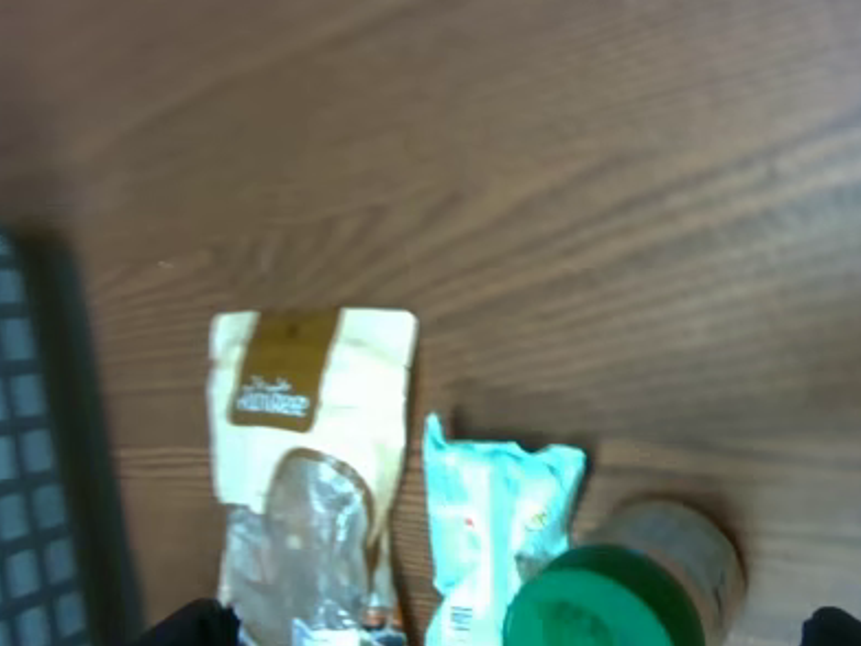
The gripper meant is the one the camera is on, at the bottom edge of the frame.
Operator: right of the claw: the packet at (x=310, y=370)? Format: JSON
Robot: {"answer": false}
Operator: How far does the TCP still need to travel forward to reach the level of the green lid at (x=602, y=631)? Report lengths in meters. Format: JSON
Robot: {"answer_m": 0.103}
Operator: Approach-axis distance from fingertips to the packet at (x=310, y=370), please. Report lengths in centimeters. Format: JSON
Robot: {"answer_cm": 25.9}
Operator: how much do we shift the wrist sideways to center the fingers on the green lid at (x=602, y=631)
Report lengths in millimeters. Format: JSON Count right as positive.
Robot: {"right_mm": 21}
